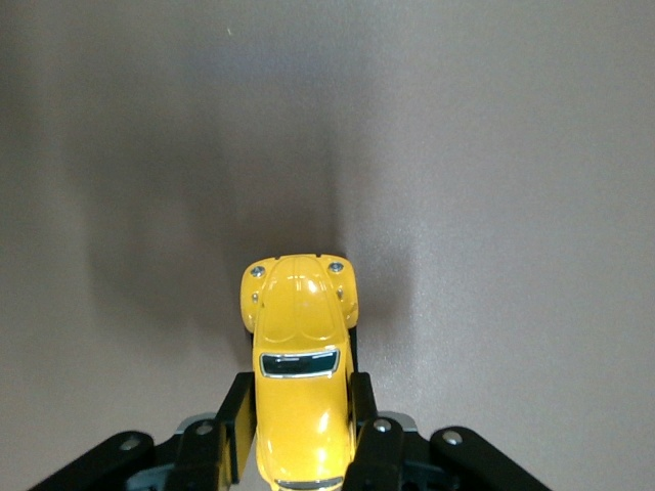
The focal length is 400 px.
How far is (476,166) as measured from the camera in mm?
166

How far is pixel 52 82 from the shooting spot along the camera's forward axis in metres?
0.162

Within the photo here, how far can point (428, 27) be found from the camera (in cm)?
16.0

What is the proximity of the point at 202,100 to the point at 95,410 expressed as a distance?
14.5cm

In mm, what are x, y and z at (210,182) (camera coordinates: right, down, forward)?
(-50, -27, 166)

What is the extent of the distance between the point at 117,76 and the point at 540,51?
174 millimetres

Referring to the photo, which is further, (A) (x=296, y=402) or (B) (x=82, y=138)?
(B) (x=82, y=138)

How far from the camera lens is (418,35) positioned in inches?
6.31

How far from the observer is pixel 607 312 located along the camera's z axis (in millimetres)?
173

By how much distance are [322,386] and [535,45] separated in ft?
0.520

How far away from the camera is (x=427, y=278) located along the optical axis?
171 millimetres

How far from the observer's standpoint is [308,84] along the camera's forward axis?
0.162 meters

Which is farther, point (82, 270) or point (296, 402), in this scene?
point (82, 270)

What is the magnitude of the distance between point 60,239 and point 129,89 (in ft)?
0.232

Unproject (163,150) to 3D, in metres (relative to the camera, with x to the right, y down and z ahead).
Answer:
(-0.070, -0.040, 0.165)

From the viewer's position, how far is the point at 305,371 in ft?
0.446

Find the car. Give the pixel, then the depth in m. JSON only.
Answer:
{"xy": [298, 338], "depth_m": 0.139}
